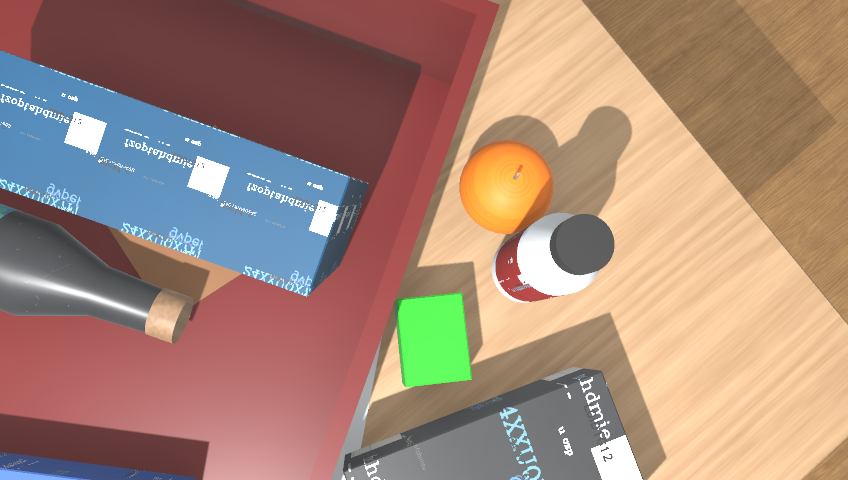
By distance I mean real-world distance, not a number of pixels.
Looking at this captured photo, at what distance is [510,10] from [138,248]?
1.002ft

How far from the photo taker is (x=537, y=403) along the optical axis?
0.448m

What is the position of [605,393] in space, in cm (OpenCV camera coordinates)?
(10.7, 9.1, 45.2)

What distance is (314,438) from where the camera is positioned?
49.6 centimetres

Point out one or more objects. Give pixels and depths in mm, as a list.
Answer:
- block (432,339): 473 mm

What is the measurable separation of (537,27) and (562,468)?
0.304 metres

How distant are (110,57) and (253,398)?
24.9cm

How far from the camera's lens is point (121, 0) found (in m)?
0.523

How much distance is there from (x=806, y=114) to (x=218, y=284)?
1.423 metres

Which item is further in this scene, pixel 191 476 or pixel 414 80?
pixel 414 80

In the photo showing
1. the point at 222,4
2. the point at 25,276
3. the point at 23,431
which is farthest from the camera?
the point at 222,4

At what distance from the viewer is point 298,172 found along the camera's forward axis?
13.90 inches

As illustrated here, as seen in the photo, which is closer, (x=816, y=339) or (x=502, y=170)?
(x=502, y=170)

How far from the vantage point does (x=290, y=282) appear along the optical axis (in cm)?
35.6

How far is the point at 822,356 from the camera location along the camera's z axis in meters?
0.535

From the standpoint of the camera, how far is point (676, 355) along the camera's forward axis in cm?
52.6

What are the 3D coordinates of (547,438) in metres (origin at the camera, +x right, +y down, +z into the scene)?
(0.072, 0.116, 0.446)

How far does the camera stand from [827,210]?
1532 millimetres
